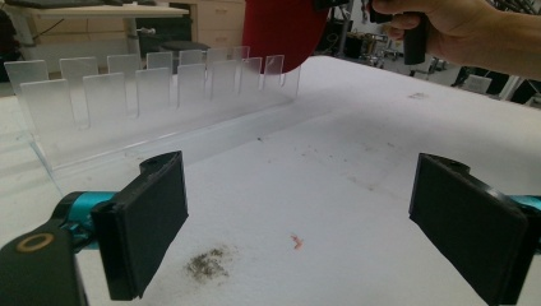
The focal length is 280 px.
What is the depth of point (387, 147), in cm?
30.3
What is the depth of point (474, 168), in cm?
28.2
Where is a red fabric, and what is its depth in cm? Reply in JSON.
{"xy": [285, 24], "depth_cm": 32.7}
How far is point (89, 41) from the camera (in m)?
1.627
